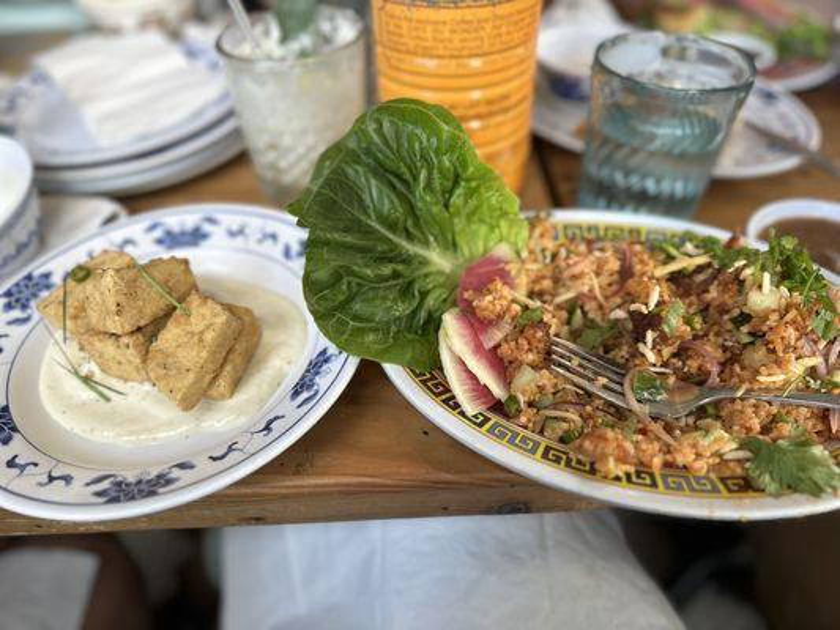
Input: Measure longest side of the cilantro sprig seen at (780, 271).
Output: 7.8 centimeters
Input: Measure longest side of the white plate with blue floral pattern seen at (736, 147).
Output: 20.5 centimeters
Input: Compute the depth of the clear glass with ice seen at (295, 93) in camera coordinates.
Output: 51.6 centimeters
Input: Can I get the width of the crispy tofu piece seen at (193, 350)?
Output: 3.3 centimeters
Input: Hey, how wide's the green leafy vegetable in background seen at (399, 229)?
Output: 12.4 centimeters
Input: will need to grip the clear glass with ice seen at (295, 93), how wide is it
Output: 8.5 centimeters
